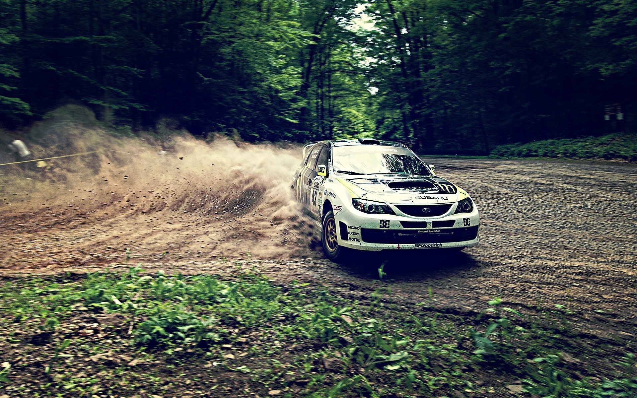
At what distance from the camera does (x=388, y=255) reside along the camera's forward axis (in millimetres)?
7441

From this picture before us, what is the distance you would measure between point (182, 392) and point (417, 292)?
3.17 metres

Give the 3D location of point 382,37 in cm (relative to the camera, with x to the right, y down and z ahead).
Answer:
(484, -1219, 3550)

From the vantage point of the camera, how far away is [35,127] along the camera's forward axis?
16219 mm

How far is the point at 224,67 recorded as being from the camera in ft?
77.4

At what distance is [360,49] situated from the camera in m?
35.6

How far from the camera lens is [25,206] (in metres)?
10.9

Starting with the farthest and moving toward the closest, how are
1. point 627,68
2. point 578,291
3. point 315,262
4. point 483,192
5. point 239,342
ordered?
point 627,68 > point 483,192 > point 315,262 > point 578,291 > point 239,342

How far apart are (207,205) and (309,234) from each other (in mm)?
3595

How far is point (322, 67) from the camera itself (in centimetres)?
3491

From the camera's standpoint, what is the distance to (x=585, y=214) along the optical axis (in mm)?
9898

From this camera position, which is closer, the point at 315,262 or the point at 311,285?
the point at 311,285

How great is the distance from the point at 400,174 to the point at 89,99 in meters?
15.1

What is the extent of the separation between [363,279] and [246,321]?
6.60ft

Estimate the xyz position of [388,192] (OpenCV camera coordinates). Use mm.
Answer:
(993, -97, 6695)

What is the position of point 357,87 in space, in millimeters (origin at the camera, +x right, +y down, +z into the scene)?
(3024, -8635, 36531)

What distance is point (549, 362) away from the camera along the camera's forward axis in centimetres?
404

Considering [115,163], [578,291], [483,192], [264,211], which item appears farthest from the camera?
[115,163]

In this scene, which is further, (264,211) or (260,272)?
(264,211)

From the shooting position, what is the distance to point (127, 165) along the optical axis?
16.0 meters

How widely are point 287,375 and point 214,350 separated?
2.49 ft

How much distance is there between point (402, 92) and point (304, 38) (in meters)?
11.4

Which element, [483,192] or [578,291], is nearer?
[578,291]
